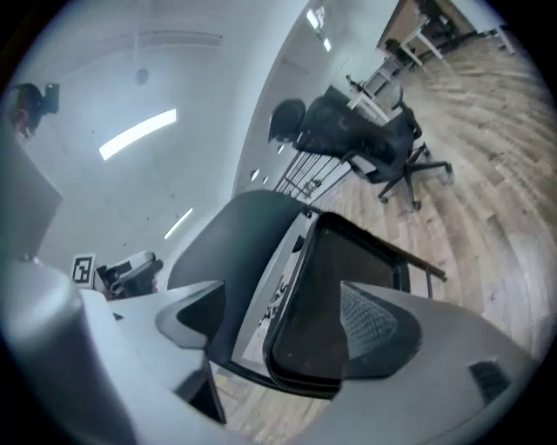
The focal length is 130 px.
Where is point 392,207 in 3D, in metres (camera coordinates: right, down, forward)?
(0.986, -0.104, 0.931)

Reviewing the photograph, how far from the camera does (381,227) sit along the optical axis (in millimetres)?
952

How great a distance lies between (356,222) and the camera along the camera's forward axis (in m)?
1.318

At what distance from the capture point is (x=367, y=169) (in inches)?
29.32

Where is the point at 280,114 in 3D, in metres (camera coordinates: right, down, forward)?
(0.005, -0.505, 0.531)

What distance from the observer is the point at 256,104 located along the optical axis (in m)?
2.016

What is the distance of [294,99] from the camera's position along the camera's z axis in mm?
476

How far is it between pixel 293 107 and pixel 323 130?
0.644ft

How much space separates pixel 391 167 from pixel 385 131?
0.231 m

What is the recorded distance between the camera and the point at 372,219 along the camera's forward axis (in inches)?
43.75

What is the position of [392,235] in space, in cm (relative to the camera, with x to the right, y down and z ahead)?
(85.0, 12.6, 80.1)

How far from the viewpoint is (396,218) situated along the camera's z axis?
842mm

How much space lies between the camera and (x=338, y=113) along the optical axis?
1.524 ft

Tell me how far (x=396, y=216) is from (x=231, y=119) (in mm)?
3366

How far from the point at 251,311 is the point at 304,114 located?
809 mm

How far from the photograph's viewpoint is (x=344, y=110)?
447 millimetres
